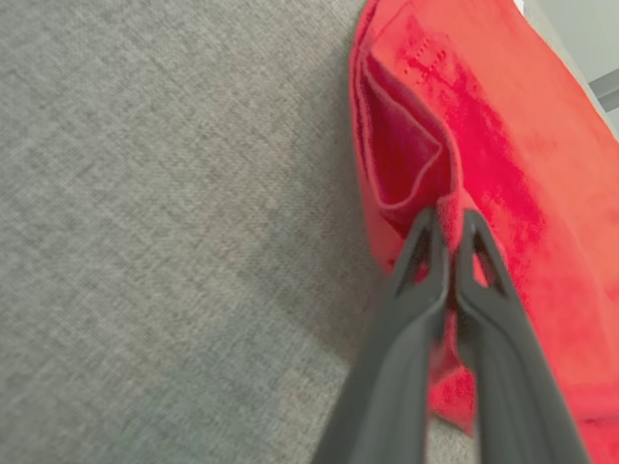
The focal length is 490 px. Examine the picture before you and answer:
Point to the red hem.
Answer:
(436,156)

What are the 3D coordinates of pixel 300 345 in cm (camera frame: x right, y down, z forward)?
(-0.2, 2.7, 12.3)

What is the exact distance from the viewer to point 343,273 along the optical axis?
5.25 inches

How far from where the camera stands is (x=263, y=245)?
12.4 cm

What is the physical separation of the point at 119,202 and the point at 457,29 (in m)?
0.147

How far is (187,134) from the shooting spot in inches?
4.73

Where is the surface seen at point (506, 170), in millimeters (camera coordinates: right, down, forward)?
(68, -22, 160)

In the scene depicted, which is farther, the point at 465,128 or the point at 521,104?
the point at 521,104

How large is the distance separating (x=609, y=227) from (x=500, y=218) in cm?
11.6

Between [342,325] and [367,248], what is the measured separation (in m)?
0.023

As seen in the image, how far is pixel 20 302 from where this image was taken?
99 mm

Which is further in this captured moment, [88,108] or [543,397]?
[88,108]

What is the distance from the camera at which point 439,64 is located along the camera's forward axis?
17.0 cm

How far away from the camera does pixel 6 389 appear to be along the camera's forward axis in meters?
0.096

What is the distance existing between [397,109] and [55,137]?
3.15 inches

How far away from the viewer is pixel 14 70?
10.6cm

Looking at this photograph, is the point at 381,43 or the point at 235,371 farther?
the point at 381,43

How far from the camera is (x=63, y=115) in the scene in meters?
0.108
